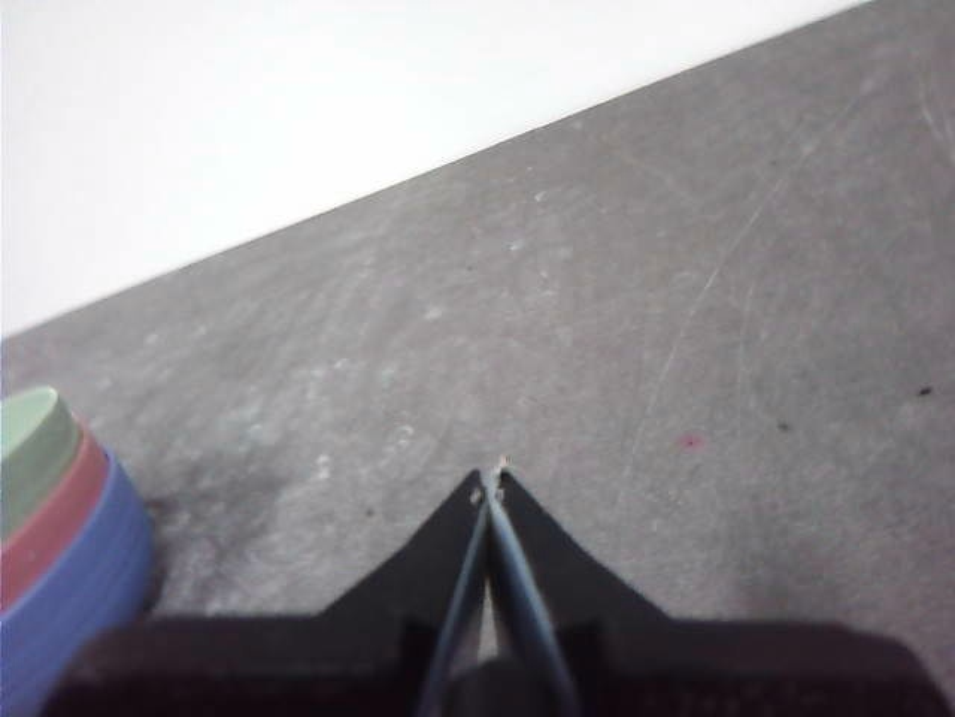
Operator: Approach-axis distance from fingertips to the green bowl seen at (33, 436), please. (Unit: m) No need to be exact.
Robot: 0.14 meters
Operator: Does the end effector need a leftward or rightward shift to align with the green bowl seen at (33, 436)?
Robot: left
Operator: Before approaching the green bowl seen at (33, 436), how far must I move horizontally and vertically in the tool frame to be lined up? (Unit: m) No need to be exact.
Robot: left by 0.19 meters, then down by 0.06 meters
